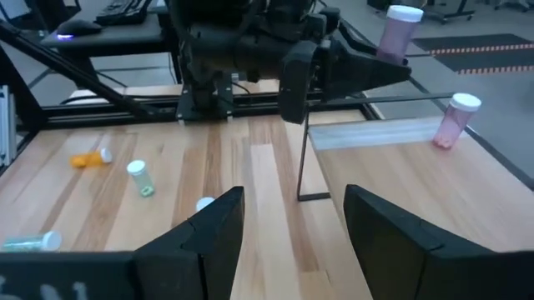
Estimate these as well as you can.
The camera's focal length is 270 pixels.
> What's the forward offset of the cap @ column 136, row 166 from the fingertips along the tool axis, in millimetres?
Roughly 283 mm.
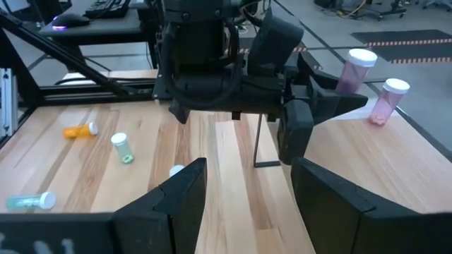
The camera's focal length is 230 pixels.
> What's the forward offset of the pink bottle @ column 396, row 87 from the fingertips along the tool axis, in millimetres?
Roughly 185 mm.
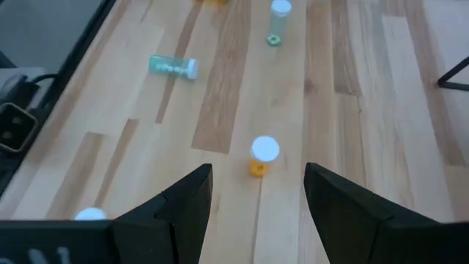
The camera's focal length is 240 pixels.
> What's the forward offset of the bottle @ column 163, row 64 from the fingertips along the tool axis, in millimetres?
Roughly 233 mm.
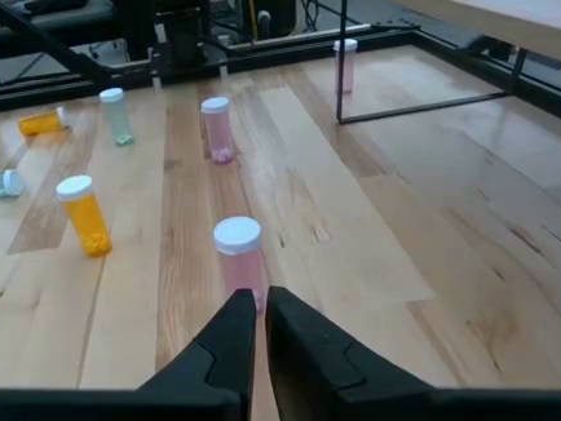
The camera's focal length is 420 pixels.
> What's the forward offset of the cap @ column 74, row 189 from the fingertips along the tool axis, in millimetres?
Roughly 195 mm.
